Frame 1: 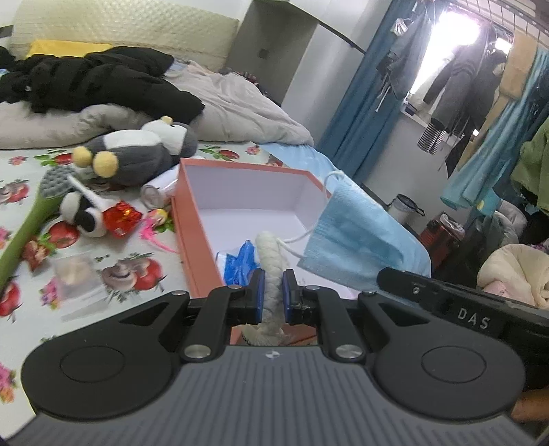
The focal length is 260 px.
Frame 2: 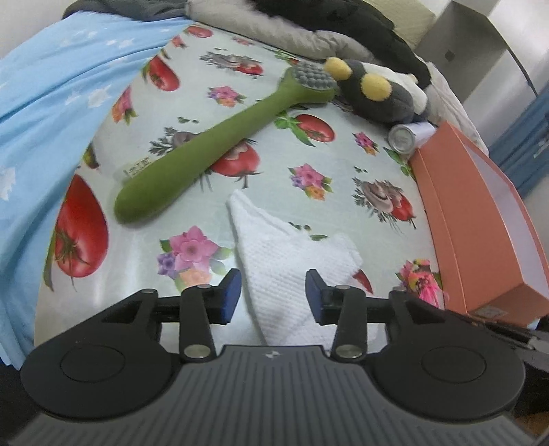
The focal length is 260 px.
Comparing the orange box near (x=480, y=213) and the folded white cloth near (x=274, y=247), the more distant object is the orange box.
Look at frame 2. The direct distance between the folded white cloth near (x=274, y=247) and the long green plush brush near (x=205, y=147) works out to 12cm.
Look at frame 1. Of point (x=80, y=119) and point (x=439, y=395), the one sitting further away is point (x=80, y=119).
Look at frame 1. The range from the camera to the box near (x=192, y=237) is 36cm.
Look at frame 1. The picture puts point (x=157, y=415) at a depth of 4cm.
